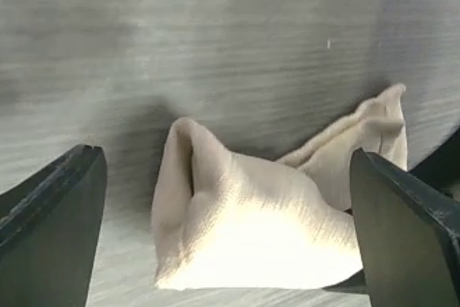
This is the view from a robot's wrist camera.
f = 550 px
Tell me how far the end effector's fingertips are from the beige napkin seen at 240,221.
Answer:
approximately 40 mm
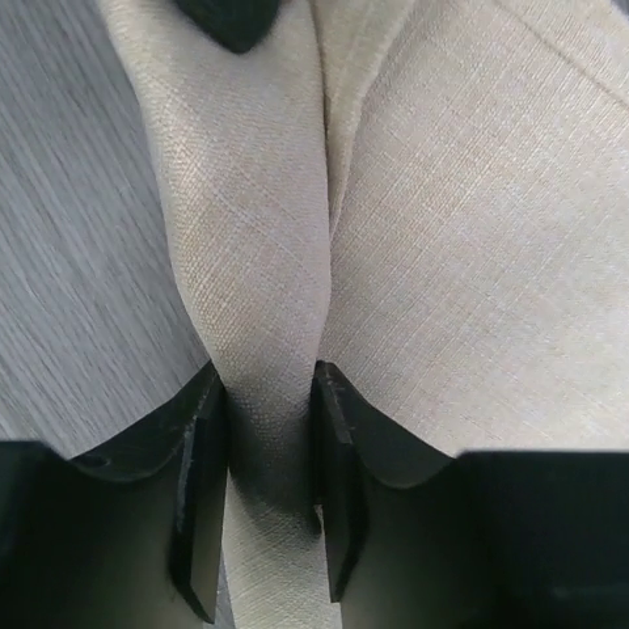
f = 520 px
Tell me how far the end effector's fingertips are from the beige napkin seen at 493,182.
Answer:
approximately 84 mm
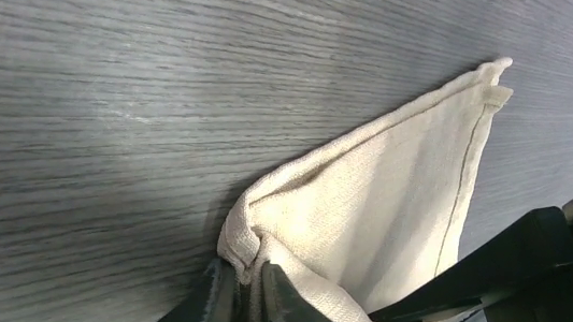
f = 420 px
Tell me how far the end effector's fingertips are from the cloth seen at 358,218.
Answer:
approximately 69 mm
